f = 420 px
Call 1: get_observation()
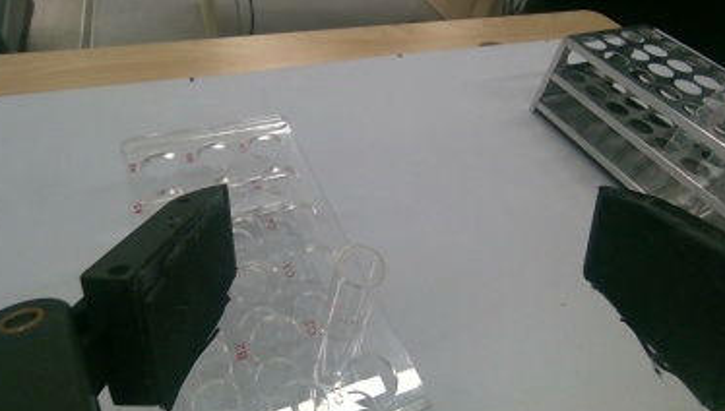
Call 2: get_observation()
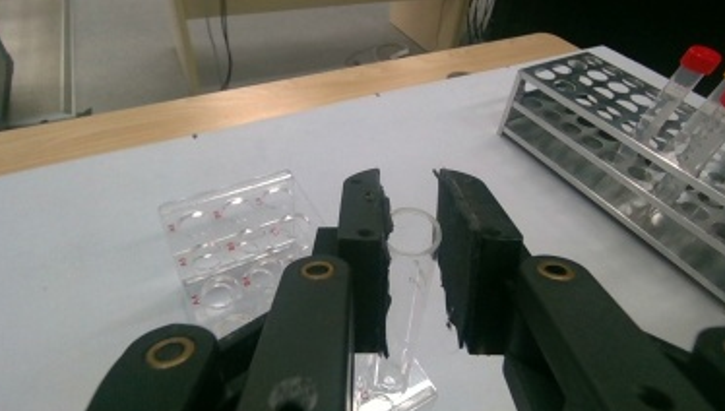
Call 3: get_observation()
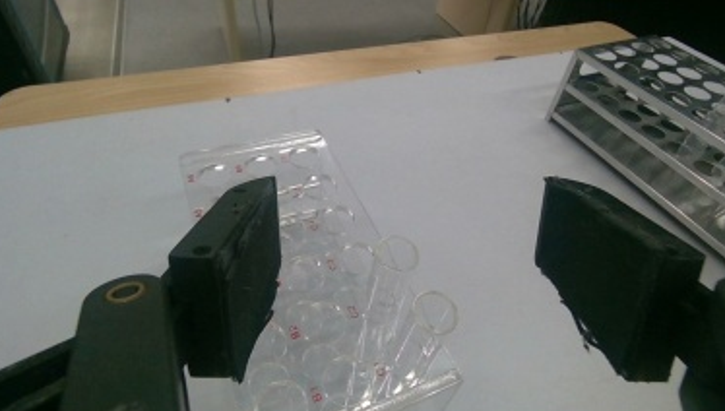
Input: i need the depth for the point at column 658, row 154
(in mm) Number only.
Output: 311
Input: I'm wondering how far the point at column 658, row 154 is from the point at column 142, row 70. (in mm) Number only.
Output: 1815
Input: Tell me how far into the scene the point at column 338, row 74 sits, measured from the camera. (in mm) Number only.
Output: 469
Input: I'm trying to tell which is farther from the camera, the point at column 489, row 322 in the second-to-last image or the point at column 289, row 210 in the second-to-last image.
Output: point at column 289, row 210 in the second-to-last image
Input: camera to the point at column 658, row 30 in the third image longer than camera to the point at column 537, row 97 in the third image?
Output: Yes
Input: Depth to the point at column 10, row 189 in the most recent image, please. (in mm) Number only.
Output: 290
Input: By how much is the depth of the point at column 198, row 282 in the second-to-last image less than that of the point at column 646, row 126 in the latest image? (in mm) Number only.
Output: 124
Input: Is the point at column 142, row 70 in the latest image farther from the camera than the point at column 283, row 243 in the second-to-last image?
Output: Yes
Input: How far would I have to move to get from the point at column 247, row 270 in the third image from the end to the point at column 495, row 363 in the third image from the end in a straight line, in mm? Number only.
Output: 141
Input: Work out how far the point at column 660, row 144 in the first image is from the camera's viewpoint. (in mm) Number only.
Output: 299
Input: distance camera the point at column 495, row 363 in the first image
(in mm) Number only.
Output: 220
